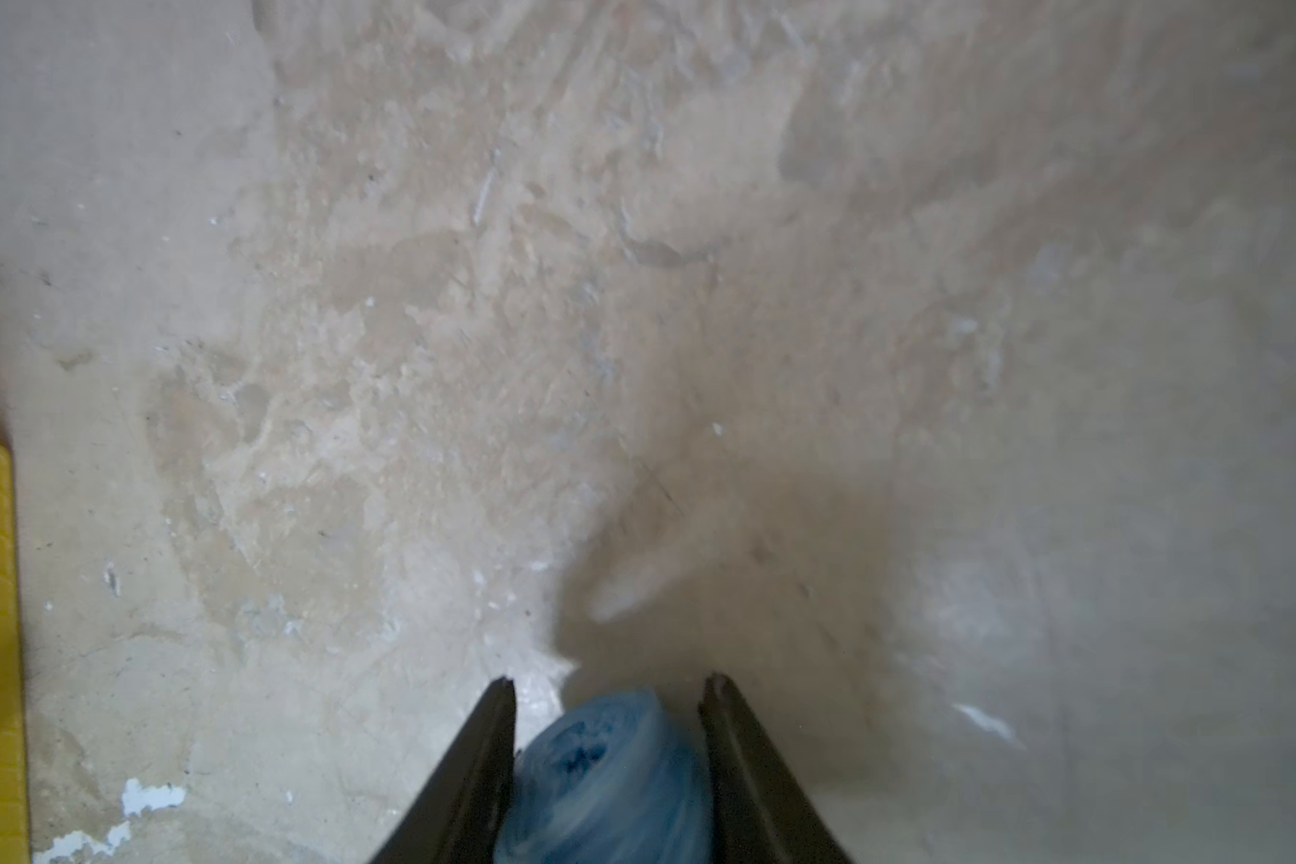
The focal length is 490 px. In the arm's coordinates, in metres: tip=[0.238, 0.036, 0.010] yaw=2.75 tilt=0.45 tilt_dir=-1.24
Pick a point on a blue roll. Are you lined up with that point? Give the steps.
Blue roll: at (612, 789)
Spot straight below the gripper: (610, 705)
Error right in the picture ≈ 0.005 m
Error up in the picture ≈ -0.003 m
Picture right, in the arm's axes = (cos(yaw), sin(yaw)) = (cos(2.75), sin(2.75)) = (-0.924, 0.382)
Picture up, in the arm's axes = (-sin(yaw), cos(yaw)) = (-0.382, -0.924)
Move = error right * picture right + error up * picture up = 0.005 * (-0.924, 0.382) + (-0.003) * (-0.382, -0.924) = (-0.003, 0.005) m
New position = tip + move = (0.238, 0.036) + (-0.003, 0.005) = (0.235, 0.041) m
Length of the move = sqrt((-0.003)^2 + 0.005^2) = 0.006 m
Lined up (within 0.02 m)? 0.006 < 0.02, so yes
